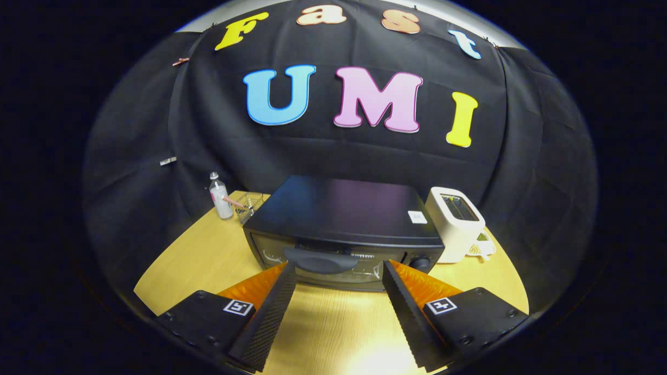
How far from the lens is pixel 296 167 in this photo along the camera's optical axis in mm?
819

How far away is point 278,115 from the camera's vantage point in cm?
72.0

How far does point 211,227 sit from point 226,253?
0.169 meters

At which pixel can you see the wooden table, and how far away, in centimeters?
[203,262], 35.0 centimeters

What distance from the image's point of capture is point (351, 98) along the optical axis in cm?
66.2

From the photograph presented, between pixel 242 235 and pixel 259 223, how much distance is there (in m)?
0.293

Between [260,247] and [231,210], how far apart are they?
0.403 metres

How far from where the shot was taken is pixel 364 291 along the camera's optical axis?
0.300 m

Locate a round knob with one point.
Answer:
(419, 262)

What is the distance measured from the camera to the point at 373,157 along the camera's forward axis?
76.5cm

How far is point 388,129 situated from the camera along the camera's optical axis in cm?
70.5

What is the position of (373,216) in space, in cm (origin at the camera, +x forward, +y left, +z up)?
(28.6, -6.6, -5.5)

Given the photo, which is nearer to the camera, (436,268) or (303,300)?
(303,300)

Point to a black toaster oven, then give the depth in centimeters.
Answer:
(341, 219), 27.9 centimeters

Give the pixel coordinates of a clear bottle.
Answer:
[220,196]

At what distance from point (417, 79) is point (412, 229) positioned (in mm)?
744

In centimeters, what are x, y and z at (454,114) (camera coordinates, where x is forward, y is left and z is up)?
(62.5, -55.7, 40.2)

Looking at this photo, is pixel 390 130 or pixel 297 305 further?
pixel 390 130

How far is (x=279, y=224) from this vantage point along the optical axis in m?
0.258

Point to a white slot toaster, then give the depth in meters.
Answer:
(457, 221), 0.337 meters

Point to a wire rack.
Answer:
(250, 203)

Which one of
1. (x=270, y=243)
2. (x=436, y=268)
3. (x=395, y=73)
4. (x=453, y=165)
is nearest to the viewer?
(x=270, y=243)

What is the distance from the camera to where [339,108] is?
0.688m
